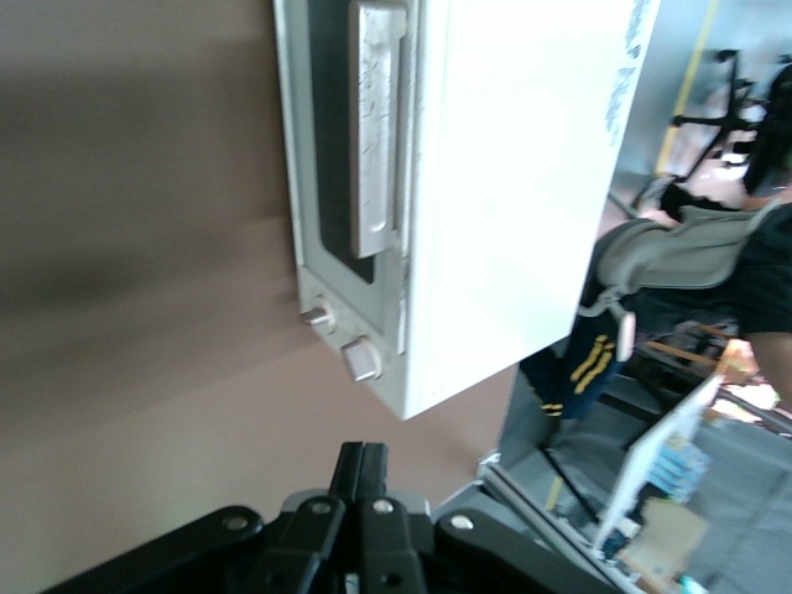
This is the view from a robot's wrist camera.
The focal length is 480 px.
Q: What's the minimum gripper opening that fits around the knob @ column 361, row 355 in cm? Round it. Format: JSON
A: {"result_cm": 3}
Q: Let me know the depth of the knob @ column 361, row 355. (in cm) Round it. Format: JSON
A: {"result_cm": 38}
